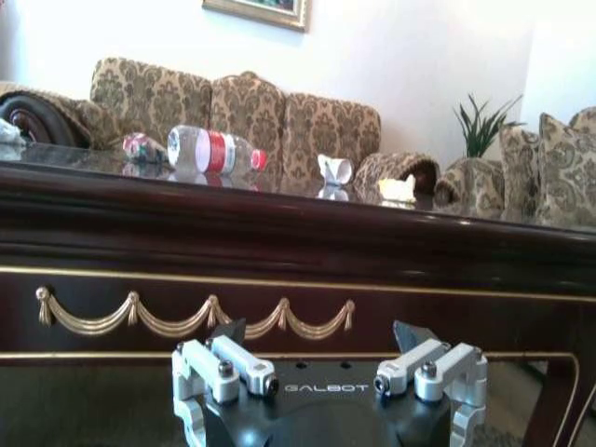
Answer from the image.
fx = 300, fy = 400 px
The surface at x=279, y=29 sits 248.1 cm from the camera.
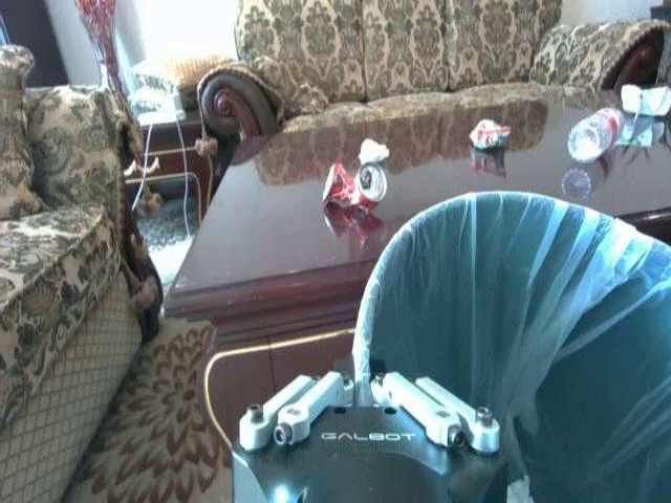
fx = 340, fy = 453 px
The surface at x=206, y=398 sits 56.1 cm from the camera.
